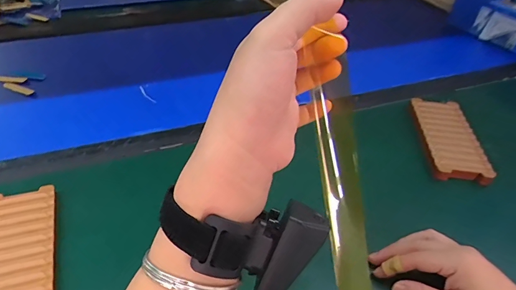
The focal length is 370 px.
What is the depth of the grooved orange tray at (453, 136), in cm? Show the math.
Edge pixels: (411, 99), (491, 182)
Real size ~ 18.1 cm
Size in the image = sqrt((491 - 411)**2 + (182 - 99)**2) = 115 px
Depth = focal length * real size / size in the image = 370 * 18.1 / 115 = 58.2 cm
